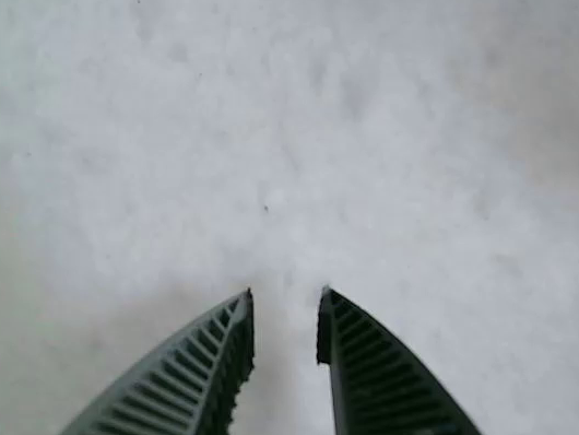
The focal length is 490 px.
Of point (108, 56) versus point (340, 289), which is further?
point (108, 56)

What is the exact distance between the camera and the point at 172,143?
6.52 inches

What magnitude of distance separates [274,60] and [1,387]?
0.136m

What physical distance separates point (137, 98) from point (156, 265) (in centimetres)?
5.9

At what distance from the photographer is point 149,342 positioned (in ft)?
0.495

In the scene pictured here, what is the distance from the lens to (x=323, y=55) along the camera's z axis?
169 millimetres

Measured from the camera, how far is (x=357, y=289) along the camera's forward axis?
151mm

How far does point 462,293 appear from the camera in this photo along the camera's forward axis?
14.9cm

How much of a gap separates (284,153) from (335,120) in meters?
0.020

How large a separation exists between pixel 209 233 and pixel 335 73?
0.225 feet

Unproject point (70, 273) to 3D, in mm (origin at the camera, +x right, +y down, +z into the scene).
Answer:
(-70, 18, 158)

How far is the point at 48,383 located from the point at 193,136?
9.0 cm

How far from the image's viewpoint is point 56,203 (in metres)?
0.163

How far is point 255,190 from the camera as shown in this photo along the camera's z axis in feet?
0.525

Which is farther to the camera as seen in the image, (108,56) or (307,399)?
(108,56)

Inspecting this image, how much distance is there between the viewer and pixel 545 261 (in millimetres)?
149

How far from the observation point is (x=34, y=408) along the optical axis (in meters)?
0.149

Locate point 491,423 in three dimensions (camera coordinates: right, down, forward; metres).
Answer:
(0.056, 0.058, 0.140)

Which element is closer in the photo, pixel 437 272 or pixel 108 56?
pixel 437 272

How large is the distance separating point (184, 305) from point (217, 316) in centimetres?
3.7

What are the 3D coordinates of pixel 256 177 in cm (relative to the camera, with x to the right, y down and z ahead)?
(-1.1, -1.3, 16.1)
